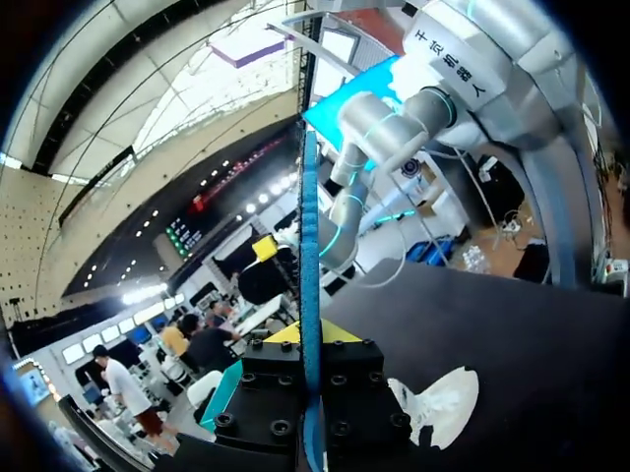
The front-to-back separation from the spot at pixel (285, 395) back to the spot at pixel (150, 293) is 573 centimeters.
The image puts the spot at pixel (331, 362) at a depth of 7 centimeters.
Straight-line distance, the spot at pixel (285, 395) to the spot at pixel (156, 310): 769 centimeters.
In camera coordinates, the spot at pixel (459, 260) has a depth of 166 centimeters.
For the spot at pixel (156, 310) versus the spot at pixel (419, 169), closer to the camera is the spot at pixel (419, 169).
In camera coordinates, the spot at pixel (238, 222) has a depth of 645 centimeters.
